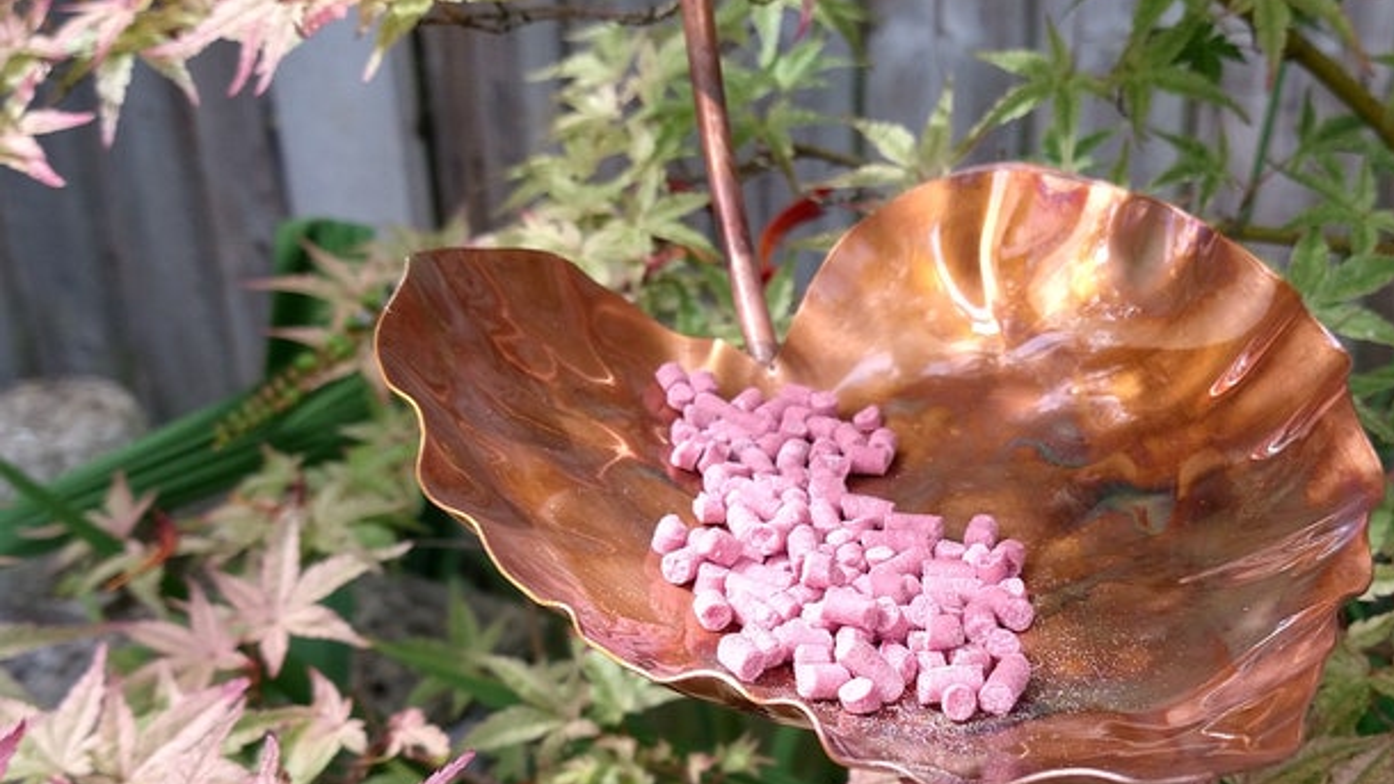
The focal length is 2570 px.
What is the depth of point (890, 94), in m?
0.83
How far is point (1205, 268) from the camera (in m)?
0.47
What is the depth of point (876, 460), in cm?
47.5
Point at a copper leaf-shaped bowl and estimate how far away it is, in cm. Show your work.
Pixel: (995, 419)
Opposite edges: (385, 376), (1365, 529)
Apparent size = sqrt((1365 - 385)**2 + (529 - 376)**2) = 992 px
Actual size ~ 17.8 cm
Depth = focal length * actual size / apparent size = 2570 * 17.8 / 992 = 46.1 cm
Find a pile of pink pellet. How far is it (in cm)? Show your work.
Pixel: (835, 558)
Opposite edges: (657, 380), (1015, 705)
Apparent size = sqrt((1015 - 657)**2 + (705 - 380)**2) = 484 px
Actual size ~ 8.3 cm
Depth = focal length * actual size / apparent size = 2570 * 8.3 / 484 = 44.1 cm
